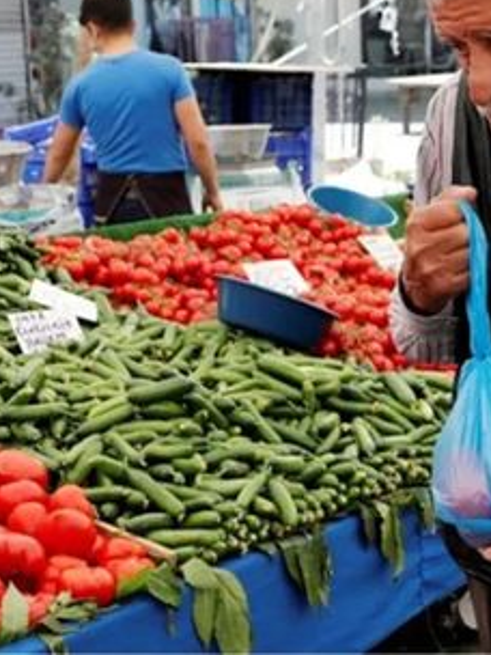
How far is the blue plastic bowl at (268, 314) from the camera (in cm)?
429.7
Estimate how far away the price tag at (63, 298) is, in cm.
437.5
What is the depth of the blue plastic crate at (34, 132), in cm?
805.5
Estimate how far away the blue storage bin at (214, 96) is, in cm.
852.3
